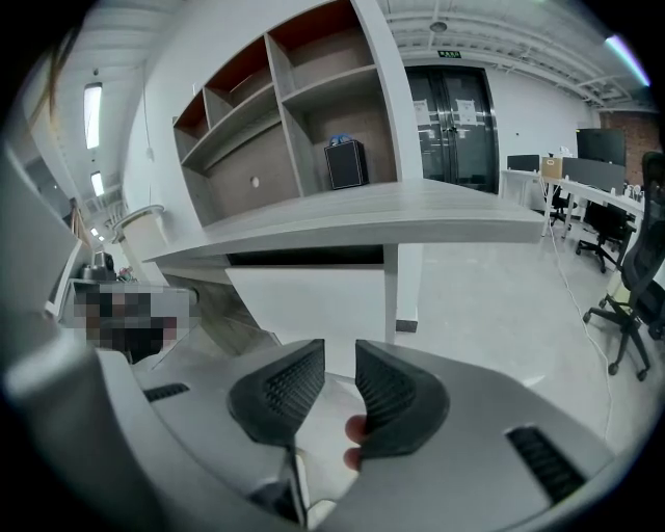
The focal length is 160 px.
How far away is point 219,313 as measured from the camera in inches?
26.83

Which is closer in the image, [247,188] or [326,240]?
[326,240]

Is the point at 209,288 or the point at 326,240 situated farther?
the point at 209,288

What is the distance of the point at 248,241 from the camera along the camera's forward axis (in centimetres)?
10.0

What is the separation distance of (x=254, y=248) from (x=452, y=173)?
11.439 feet

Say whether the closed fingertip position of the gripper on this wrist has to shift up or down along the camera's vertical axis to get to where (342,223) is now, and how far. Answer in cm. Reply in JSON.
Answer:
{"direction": "up", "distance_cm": 7.4}

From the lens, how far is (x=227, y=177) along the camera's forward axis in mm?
590

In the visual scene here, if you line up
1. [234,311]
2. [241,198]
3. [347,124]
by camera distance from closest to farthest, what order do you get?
[347,124]
[241,198]
[234,311]

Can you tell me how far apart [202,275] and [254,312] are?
16.3 cm

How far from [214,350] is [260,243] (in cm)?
108.2

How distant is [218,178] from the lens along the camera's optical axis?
0.602 m

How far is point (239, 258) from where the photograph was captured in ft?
0.666

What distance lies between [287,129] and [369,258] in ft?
1.356

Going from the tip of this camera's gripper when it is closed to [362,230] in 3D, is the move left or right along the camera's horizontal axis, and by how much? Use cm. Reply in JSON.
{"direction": "right", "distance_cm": 1.9}

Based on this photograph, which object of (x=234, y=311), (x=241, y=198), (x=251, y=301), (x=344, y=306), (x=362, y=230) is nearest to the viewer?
(x=362, y=230)

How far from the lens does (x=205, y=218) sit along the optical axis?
625 mm

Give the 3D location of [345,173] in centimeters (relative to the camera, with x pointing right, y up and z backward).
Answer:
(2.5, 24.0, -37.4)

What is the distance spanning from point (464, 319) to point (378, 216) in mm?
984

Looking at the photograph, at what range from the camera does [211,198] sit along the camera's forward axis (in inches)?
25.22

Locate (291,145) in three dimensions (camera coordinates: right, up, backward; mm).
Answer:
(-114, 306, -339)

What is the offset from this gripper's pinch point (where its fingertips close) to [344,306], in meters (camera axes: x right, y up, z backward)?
(0.016, 0.012, -0.046)

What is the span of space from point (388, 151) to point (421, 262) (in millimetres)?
398

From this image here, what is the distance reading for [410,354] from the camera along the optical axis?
0.072 m

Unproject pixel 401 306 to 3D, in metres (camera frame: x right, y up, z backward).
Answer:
(0.304, -0.190, -0.683)

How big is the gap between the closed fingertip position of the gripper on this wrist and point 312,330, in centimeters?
9.2

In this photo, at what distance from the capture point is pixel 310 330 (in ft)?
0.628

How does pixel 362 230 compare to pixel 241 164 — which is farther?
pixel 241 164
